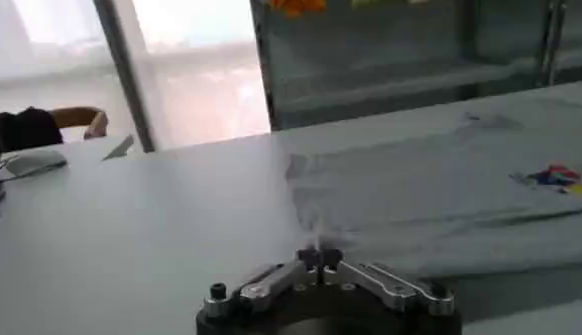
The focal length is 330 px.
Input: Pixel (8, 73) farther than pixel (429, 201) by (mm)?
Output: 1327 millimetres
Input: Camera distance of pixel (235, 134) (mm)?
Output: 1824 millimetres
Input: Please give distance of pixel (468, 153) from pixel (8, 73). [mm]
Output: 2117 millimetres
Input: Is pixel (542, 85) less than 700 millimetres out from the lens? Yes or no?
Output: No
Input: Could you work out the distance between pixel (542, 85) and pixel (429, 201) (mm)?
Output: 1116 millimetres
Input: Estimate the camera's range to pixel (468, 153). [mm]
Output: 457 millimetres
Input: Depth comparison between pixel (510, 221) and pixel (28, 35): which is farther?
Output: Pixel (28, 35)
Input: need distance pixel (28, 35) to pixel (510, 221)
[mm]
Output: 2100 millimetres
